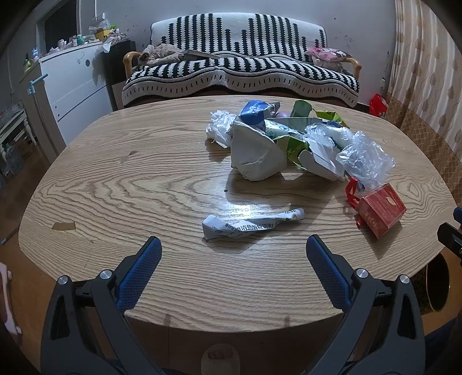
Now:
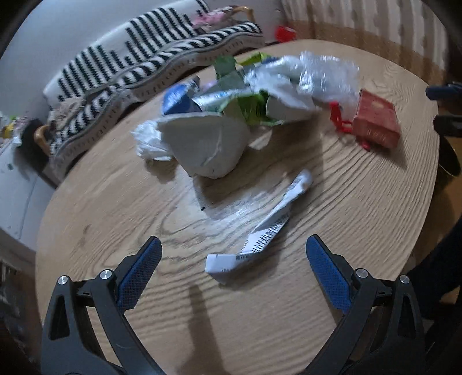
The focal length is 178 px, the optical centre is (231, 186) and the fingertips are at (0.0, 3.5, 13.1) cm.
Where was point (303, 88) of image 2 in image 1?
[340, 157]
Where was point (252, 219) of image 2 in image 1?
[250, 215]
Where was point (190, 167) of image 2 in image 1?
[235, 161]
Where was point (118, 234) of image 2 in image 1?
[157, 170]
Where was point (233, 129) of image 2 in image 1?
[276, 155]
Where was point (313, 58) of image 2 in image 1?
[362, 141]
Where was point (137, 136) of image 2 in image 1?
[213, 117]
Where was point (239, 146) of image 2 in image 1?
[273, 169]
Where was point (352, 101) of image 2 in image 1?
[373, 187]
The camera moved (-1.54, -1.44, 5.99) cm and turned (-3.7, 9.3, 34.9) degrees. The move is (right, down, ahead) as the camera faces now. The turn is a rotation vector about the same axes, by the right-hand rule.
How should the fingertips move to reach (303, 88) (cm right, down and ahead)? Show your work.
Match in image 1: (340, 157)
Lens distortion: noticeable, but triangulation still works here
Without the rotation = (340, 157) rotated by (3.7, -9.3, -34.9) degrees = (270, 102)
Shift in x = 270 − 303 = -33 px
Pixels from centre = 270 − 231 = 39 px
Depth = (focal length × move right − pixels from centre × move ahead) / shift = (178 × (-1.54) − 39 × 5.99) / (-33) = (-274.12 − 233.61) / (-33) = -507.73 / (-33) = 15.4 cm
Right of the camera ≈ 7.5 cm
Down from the camera ≈ -10.3 cm
Offset = (right, down, depth) − fingertips = (7.5, -10.3, 15.4) − (0.0, 3.5, 13.1) = (7.5, -13.8, 2.3) cm
Between the fingers? no
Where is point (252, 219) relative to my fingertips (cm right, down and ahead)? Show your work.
Match in image 1: (250, 215)
Lens distortion: small
Without the rotation = (250, 215) rotated by (3.7, -9.3, -34.9) degrees = (232, 196)
Shift in y = 196 − 219 = -23 px
Pixels from centre = 196 − 186 = 10 px
Depth = (focal length × move down − pixels from centre × move ahead) / shift = (178 × (-1.44) − 10 × 5.99) / (-23) = (-256.32 − 59.9) / (-23) = -316.22 / (-23) = 13.7 cm
Right of the camera = (x − centre x) × depth / focal length = (252 − 231) × 13.7 / 178 = 1.6 cm
Down from the camera = (y − centre y) × depth / focal length = (219 − 186) × 13.7 / 178 = 2.5 cm
Offset = (right, down, depth) − fingertips = (1.6, 2.5, 13.7) − (0.0, 3.5, 13.1) = (1.6, -1.0, 0.6) cm
Between the fingers? maybe
